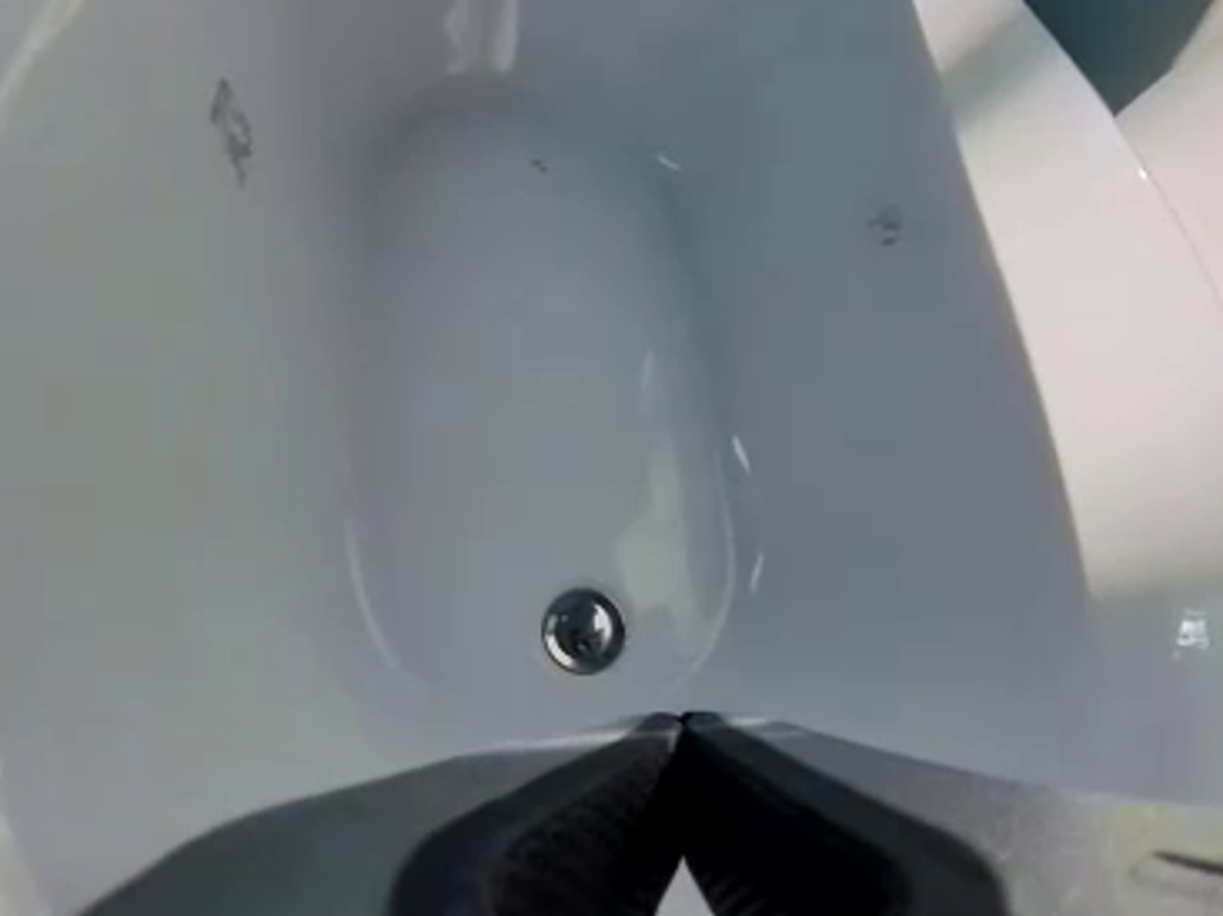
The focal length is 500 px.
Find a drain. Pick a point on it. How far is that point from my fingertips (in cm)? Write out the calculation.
Where the fingertips would meet: pixel (721, 711), depth: about 11.0 cm
Drain: pixel (579, 630), depth: about 39.0 cm
Forward = object depth - fingertip depth = 39.0 - 11.0 = 28.0 cm
Right of the fingertips: about -9.4 cm
Down from the fingertips: about 6.8 cm
Total distance = sqrt(forward^2 + right^2 + down^2) = sqrt(28.0^2 + (-9.4)^2 + 6.8^2) = 30.3 cm
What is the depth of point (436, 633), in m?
0.337
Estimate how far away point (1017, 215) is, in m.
0.331
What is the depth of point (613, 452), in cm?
45.8
